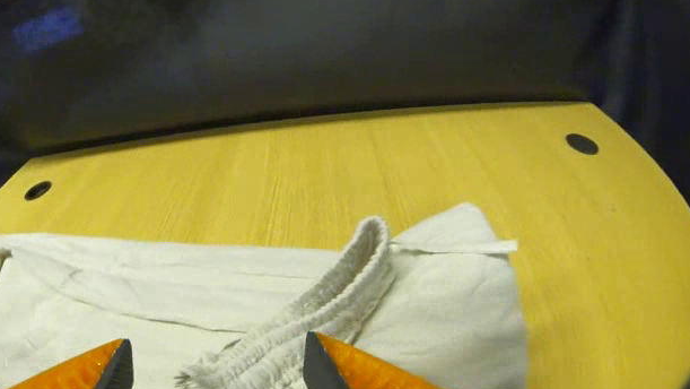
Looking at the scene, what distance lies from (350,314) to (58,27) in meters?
0.523

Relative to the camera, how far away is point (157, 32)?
39.9 cm

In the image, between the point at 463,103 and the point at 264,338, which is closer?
the point at 264,338

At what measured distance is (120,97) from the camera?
1.462 ft

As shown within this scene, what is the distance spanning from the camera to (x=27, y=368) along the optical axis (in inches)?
7.26

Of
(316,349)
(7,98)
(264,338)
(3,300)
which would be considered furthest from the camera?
(7,98)

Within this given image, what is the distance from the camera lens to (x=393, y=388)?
108 mm

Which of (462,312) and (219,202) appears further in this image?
(219,202)

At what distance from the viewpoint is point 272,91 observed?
0.491 metres

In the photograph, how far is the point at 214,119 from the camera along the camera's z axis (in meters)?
0.524

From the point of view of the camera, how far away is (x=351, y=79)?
491mm

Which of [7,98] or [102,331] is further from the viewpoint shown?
[7,98]

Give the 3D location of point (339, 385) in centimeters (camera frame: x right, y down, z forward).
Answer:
(0.4, 7.3, 11.0)

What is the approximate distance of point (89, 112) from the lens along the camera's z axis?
0.437 m

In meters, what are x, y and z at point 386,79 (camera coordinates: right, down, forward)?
(0.069, -0.180, 0.497)

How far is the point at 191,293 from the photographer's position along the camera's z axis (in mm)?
286

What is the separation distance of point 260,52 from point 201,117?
0.510 feet

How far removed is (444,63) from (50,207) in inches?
25.02

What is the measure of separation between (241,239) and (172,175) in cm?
18.5

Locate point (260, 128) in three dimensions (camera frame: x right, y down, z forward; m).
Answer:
(-0.128, -0.117, 0.544)

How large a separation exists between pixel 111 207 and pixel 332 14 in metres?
0.413

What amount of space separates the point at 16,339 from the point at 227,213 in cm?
27.7

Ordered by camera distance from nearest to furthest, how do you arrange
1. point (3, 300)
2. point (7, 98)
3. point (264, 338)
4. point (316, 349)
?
point (316, 349) → point (264, 338) → point (3, 300) → point (7, 98)
